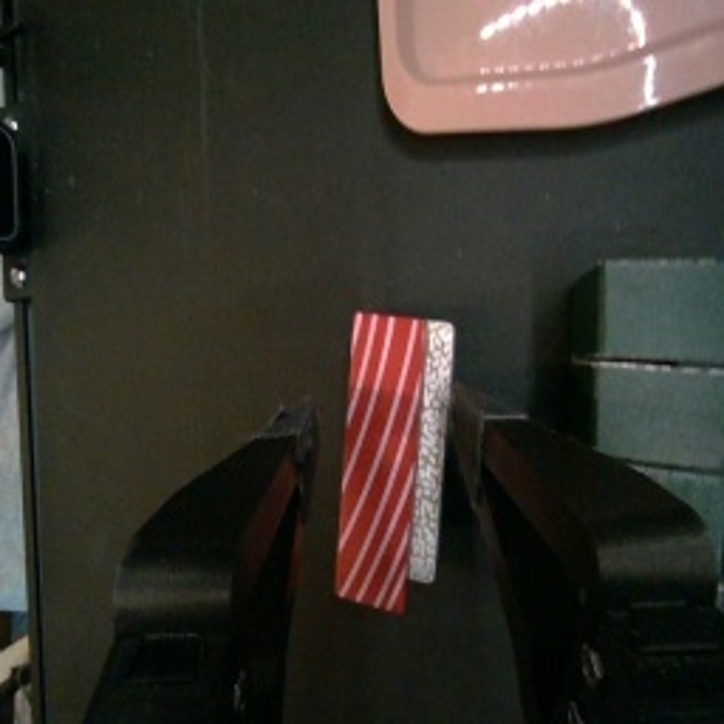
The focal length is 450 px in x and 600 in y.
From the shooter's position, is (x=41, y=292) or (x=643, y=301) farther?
(x=41, y=292)

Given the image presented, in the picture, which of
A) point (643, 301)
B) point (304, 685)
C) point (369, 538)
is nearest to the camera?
point (643, 301)

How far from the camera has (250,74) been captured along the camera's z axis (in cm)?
18.9

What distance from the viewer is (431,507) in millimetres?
153

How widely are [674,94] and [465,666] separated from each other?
0.168 m

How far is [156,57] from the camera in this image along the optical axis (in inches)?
7.85

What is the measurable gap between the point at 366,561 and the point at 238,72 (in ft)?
0.521

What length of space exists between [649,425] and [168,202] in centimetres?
19.5

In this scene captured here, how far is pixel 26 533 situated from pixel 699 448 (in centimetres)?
28.0

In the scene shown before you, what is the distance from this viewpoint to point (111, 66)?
0.205 meters

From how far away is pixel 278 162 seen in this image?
18.6 centimetres

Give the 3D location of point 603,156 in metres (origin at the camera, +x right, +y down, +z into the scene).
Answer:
(0.085, -0.054, 0.157)

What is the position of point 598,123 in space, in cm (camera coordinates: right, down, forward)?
(8.0, -6.1, 15.1)

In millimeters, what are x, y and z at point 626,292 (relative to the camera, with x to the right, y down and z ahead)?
(74, -14, 125)

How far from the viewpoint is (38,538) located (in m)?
0.217

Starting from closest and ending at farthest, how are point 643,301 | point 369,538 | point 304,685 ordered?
point 643,301
point 369,538
point 304,685

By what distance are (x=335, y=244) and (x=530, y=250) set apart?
0.246 ft

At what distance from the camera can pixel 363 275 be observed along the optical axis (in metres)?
0.177

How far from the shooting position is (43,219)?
0.214 m

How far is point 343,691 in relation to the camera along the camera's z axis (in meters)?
0.181

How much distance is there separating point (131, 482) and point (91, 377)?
0.138 ft

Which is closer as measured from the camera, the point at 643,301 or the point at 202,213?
the point at 643,301

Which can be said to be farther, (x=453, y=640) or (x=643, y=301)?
(x=453, y=640)
